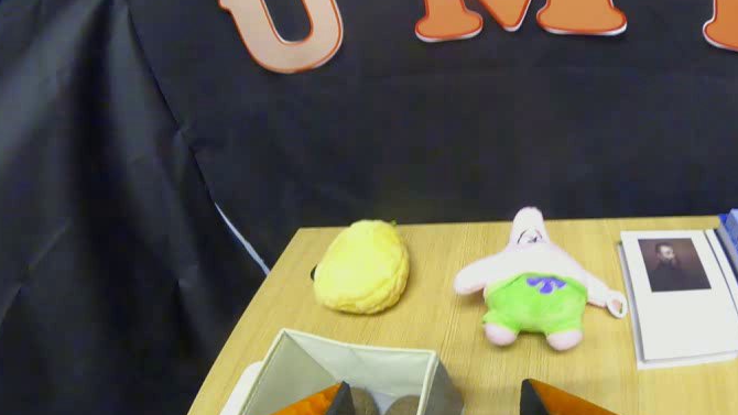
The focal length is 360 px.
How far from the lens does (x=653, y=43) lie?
403 millimetres

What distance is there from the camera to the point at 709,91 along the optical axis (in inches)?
15.36

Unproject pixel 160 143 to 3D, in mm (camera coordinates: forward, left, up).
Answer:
(873, 588, 212)

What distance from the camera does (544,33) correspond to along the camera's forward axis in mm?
486

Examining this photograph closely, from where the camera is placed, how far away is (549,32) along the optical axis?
481mm

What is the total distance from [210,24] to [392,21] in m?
0.475

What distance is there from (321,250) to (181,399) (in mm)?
653

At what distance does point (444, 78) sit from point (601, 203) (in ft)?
1.379

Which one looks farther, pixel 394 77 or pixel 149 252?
pixel 149 252

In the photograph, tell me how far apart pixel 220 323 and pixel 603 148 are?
1.081 m

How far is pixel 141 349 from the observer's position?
0.736 metres

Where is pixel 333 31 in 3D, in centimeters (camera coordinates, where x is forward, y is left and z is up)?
(63.7, 8.7, 39.9)

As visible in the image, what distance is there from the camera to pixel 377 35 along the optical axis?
612 millimetres

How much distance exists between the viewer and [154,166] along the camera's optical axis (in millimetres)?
860

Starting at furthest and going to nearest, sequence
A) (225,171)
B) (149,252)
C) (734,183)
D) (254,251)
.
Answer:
(254,251) → (225,171) → (149,252) → (734,183)

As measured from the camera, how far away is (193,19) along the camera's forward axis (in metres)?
0.724

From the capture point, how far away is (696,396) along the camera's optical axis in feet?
0.800

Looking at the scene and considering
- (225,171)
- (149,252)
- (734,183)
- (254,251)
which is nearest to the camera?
(734,183)

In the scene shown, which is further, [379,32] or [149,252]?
[149,252]

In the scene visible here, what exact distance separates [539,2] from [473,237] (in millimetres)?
513

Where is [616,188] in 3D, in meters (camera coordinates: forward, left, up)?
(0.588, -0.478, 0.054)

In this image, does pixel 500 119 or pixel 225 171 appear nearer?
pixel 500 119

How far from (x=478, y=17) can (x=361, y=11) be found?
21.7cm
